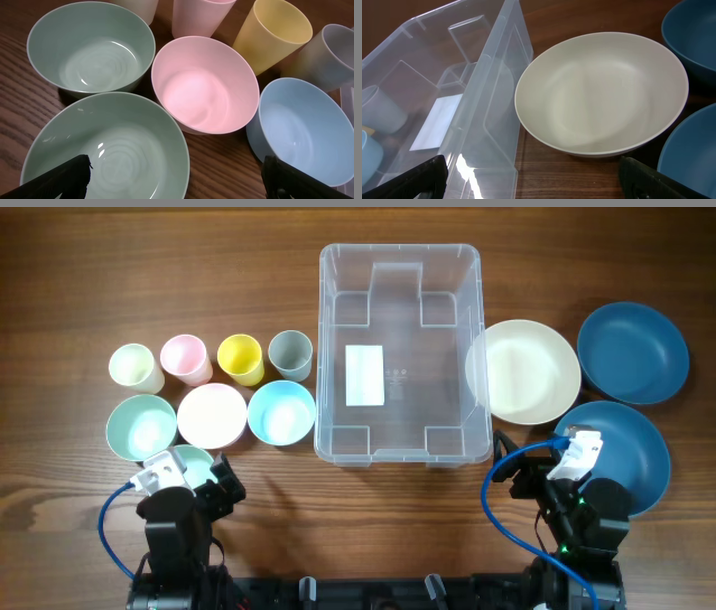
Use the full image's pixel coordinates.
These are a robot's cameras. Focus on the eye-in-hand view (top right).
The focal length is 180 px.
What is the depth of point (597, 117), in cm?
23.7
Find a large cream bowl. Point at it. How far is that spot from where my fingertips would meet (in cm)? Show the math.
Where the fingertips would meet: pixel (537, 164), depth ≈ 9.5 cm
Large cream bowl: pixel (599, 94), depth ≈ 26.1 cm
Forward = object depth - fingertip depth = 26.1 - 9.5 = 16.6 cm
Right of the fingertips ≈ 9.1 cm
Down from the fingertips ≈ -4.1 cm
Distance = √(forward² + right² + down²) = √(16.6² + 9.1² + (-4.1)²) = 19.4 cm
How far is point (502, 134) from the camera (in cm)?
21.1
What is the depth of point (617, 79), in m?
0.268
